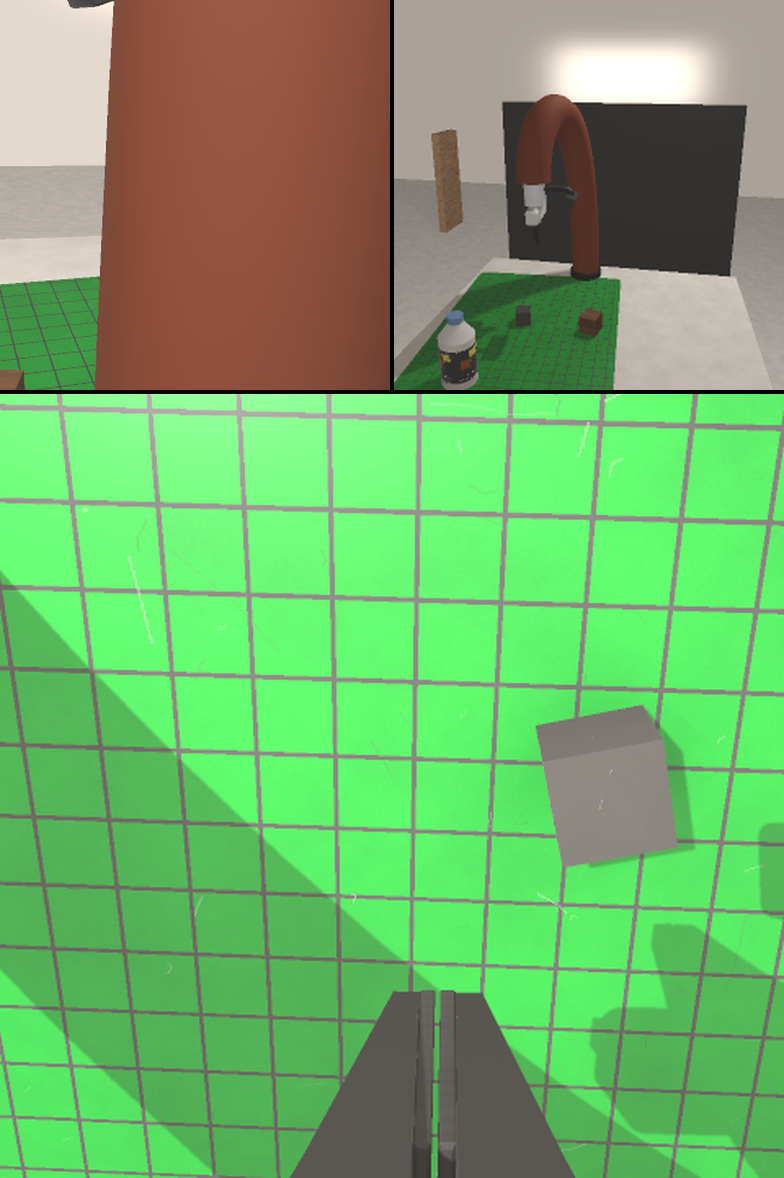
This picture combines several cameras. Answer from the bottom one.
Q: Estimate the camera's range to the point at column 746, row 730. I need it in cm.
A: 28.6
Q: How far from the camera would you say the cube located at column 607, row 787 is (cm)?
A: 26.1
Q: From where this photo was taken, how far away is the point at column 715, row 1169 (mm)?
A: 351
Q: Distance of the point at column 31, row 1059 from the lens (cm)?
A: 35.7
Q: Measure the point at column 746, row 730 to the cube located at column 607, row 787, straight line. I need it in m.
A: 0.059
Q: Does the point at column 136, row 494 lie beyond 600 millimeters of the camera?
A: No.
